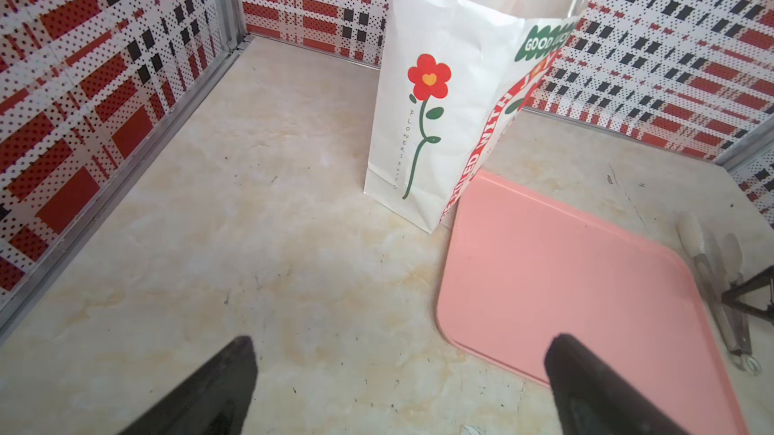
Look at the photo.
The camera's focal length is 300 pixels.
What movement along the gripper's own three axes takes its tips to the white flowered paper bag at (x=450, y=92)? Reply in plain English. 4.7cm to the right, 3.3cm up and 21.5cm forward in the hand's frame.
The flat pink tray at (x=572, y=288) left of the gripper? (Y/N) N.
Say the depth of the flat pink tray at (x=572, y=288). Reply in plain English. Approximately 41.5cm.
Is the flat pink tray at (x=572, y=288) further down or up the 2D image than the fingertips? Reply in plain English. In the 2D image, the flat pink tray at (x=572, y=288) appears further up.
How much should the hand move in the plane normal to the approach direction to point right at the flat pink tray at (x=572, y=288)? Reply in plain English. To center the flat pink tray at (x=572, y=288) on the tool axis, the gripper moves 23.7cm to the right and 22.0cm down.
